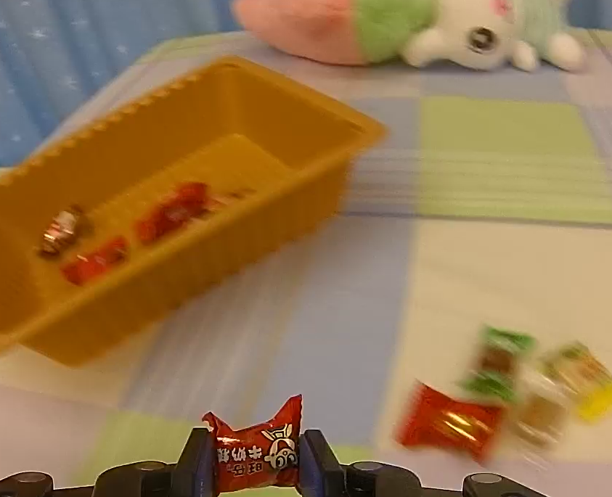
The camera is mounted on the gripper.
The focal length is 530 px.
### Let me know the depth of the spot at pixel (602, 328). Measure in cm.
approx. 27.0 centimeters

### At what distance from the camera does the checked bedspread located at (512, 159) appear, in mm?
approx. 396 millimeters

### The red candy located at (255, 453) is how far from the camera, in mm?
approx. 132 millimeters

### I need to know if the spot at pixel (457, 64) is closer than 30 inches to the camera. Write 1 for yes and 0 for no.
1

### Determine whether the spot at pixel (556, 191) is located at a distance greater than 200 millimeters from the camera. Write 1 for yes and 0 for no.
1

